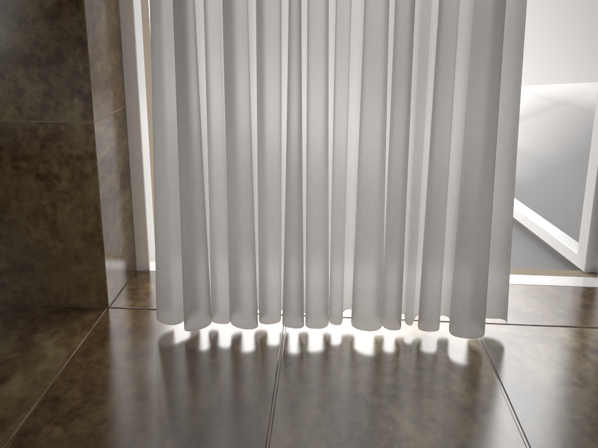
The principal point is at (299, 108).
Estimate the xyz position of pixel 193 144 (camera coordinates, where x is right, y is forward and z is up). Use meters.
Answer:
(-0.17, 0.79, -0.06)

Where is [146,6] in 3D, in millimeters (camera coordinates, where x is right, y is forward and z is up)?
(-336, 1113, 224)

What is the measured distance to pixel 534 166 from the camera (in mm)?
1281

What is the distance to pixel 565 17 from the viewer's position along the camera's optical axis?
115 centimetres

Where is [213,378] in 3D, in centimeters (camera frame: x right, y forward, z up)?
(-13, 76, -41)

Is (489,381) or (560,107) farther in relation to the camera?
(560,107)

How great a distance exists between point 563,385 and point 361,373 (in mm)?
299

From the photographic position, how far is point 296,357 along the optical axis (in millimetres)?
811

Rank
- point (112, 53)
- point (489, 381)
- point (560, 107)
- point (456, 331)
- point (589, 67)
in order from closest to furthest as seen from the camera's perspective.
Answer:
point (489, 381) < point (456, 331) < point (112, 53) < point (589, 67) < point (560, 107)

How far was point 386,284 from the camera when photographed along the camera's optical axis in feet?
2.74

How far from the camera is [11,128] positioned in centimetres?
88

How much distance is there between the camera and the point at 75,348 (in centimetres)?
83

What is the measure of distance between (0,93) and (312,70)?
21.4 inches

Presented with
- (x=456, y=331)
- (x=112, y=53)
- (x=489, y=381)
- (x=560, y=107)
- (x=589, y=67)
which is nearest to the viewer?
(x=489, y=381)

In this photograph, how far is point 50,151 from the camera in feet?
2.90

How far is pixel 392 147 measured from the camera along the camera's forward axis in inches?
31.2

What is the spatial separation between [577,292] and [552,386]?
1.00 feet

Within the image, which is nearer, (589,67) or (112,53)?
(112,53)

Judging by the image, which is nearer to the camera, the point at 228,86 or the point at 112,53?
the point at 228,86

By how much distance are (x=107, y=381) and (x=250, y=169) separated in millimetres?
379

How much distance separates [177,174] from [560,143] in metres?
0.88

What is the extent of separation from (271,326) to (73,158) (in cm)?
46

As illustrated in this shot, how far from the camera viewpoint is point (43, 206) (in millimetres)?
906
